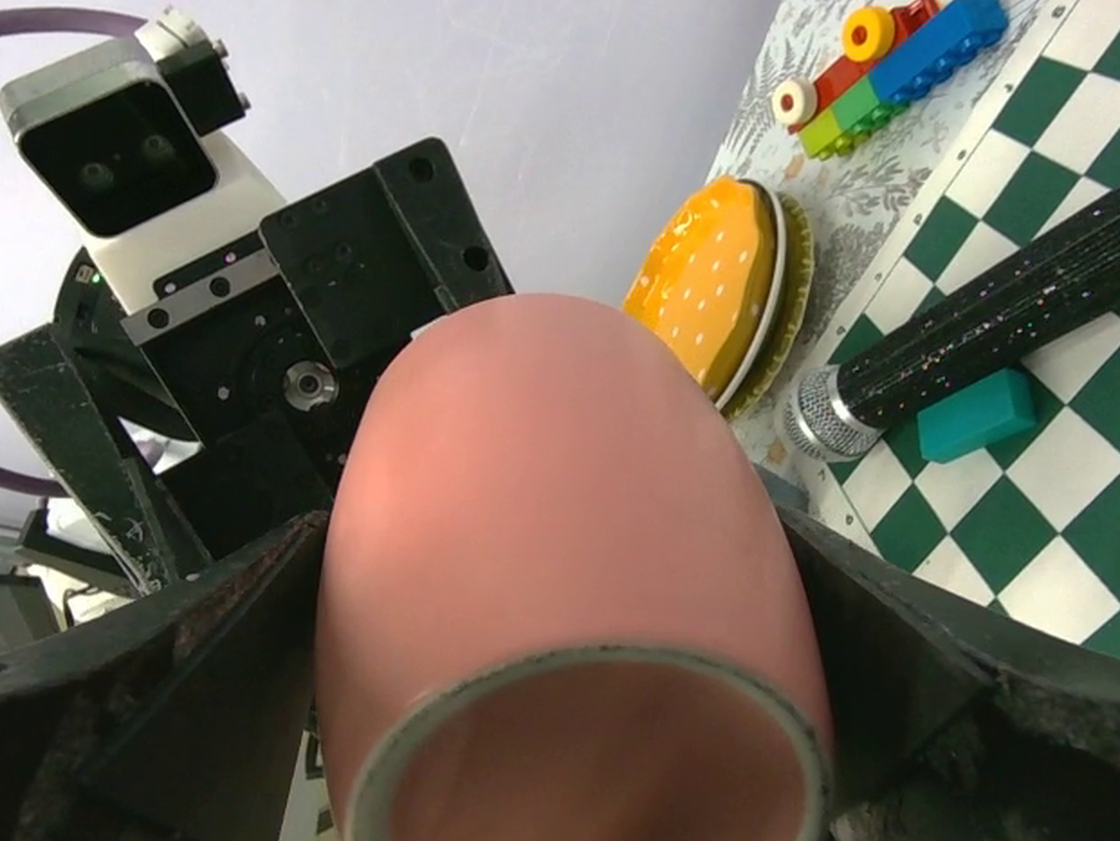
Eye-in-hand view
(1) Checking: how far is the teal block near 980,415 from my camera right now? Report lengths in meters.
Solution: ~0.336 m
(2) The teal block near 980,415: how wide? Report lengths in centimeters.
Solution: ~2.6 cm
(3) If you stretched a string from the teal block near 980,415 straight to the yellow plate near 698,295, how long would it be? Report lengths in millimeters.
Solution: ~247 mm
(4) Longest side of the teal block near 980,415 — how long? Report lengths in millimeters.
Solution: ~50 mm
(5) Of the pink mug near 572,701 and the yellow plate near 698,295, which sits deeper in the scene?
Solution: the yellow plate
